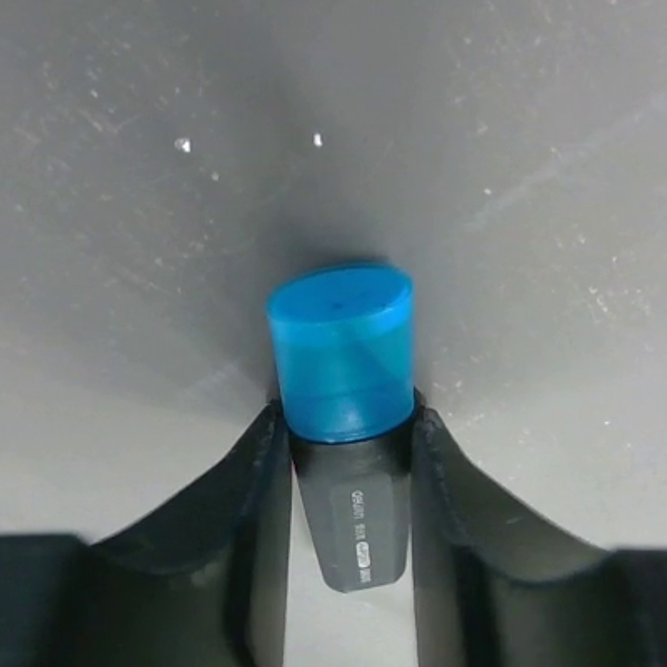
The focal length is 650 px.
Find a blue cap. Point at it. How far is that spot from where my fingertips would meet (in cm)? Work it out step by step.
Where the fingertips would meet: pixel (351, 421), depth ~ 14.9 cm
Blue cap: pixel (341, 320), depth ~ 11.0 cm
Ahead = object depth - fingertip depth = 11.0 - 14.9 = -3.9 cm
Right of the fingertips ~ -0.2 cm
Down from the fingertips ~ -2.2 cm
Straight-line distance = sqrt(ahead**2 + right**2 + down**2) = sqrt((-3.9)**2 + (-0.2)**2 + (-2.2)**2) = 4.5 cm
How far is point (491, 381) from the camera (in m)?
0.143
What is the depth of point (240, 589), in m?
0.076
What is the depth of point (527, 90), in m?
0.099
